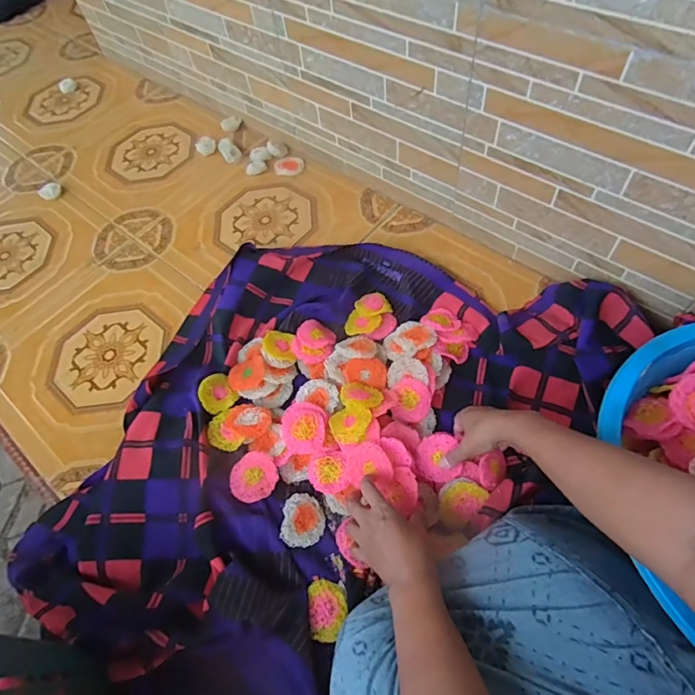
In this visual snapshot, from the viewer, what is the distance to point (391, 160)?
855 mm

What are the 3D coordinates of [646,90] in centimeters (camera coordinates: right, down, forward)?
(32.9, -28.3, 51.2)

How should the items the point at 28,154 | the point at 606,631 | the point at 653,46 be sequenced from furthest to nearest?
the point at 28,154 → the point at 653,46 → the point at 606,631

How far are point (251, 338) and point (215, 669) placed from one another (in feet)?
1.513

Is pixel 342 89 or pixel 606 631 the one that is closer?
pixel 606 631

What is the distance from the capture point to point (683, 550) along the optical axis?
1.100ft

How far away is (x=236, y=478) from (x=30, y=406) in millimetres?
400

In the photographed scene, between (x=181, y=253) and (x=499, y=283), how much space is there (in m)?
0.600

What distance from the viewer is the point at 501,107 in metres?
0.638

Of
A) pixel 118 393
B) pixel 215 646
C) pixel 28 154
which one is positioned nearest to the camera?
pixel 215 646

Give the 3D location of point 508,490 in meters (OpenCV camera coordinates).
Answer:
(0.204, 0.182, 0.590)

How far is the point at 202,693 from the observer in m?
0.535

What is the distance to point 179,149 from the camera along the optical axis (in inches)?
42.11

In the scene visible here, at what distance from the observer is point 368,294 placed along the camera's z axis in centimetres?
79.0

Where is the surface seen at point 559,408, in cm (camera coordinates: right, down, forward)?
(31.0, 8.9, 68.2)

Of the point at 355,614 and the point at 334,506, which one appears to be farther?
the point at 334,506

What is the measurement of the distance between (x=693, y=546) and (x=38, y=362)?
92.7 centimetres

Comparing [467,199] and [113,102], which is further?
[113,102]

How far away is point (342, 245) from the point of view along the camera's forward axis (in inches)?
34.14

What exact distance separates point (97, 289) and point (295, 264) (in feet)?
1.278

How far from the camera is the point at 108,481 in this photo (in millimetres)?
643

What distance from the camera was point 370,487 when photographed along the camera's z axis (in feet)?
1.884

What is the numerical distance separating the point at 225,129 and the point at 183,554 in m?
0.896
